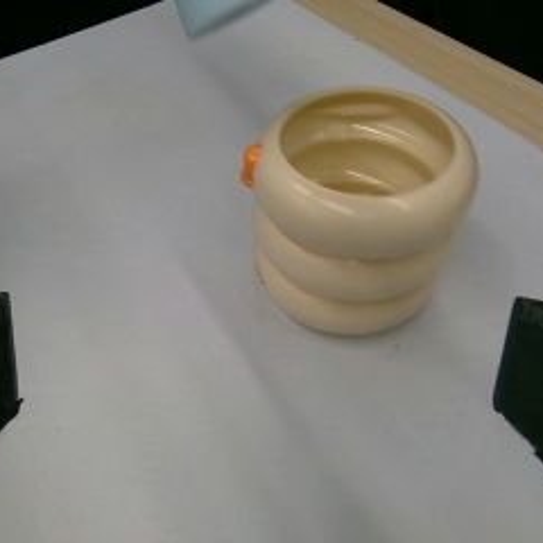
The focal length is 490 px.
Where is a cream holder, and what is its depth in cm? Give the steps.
Location: (360, 173)
Edge pixels: (359, 89), (359, 333)
Span in pixels = 333 - 89 = 244 px
Real span ≈ 12.6 cm
Distance = focal length * real span / span in pixels = 490 * 12.6 / 244 = 25.3 cm
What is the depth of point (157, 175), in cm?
37.2
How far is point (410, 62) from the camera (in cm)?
44.4
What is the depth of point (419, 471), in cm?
22.8
